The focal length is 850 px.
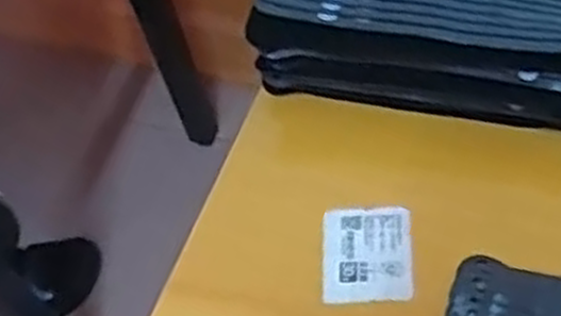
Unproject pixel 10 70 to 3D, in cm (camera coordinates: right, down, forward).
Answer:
(-38.7, -12.5, 130.8)

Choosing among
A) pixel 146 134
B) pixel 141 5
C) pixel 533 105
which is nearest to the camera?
pixel 533 105

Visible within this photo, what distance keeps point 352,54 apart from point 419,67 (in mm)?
41

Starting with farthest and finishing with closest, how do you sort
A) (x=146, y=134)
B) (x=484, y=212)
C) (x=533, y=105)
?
1. (x=146, y=134)
2. (x=484, y=212)
3. (x=533, y=105)

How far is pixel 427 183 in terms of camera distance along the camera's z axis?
1.798ft

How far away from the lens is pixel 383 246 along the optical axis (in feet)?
1.555

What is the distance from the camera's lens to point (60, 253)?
1.141 metres

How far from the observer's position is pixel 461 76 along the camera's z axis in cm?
48.8

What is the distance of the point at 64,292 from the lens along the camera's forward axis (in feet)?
3.678

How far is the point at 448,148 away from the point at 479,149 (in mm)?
22

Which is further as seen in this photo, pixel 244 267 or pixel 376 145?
pixel 376 145

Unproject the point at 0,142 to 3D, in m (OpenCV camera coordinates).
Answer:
(-0.408, -0.022, 1.329)

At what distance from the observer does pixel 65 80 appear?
1.346 m

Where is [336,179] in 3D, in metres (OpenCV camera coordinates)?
(0.036, 0.014, 0.542)

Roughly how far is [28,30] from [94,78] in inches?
4.56

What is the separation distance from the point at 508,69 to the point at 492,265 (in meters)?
0.112

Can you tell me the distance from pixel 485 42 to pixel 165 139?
2.360 feet

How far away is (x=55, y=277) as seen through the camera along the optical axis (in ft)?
3.694

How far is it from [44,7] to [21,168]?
24.3 centimetres

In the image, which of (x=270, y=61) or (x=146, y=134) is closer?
(x=270, y=61)

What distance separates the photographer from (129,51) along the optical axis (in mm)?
1368

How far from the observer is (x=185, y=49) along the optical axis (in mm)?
1059

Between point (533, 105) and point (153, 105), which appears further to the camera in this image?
point (153, 105)
